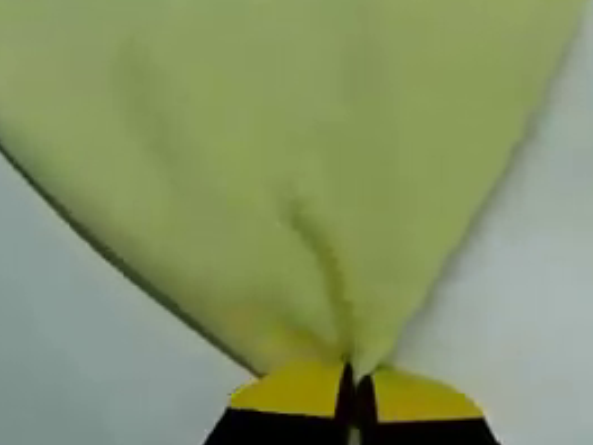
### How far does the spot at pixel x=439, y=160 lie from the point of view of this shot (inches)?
5.6 in.

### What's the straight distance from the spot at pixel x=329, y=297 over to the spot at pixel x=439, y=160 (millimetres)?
55 mm.

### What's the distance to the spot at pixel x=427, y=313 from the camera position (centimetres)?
13.2 cm.

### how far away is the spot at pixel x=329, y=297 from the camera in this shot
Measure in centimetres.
12.6 cm.

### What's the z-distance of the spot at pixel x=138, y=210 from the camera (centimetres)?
16.0 cm.

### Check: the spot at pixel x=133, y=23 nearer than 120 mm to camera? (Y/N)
N.

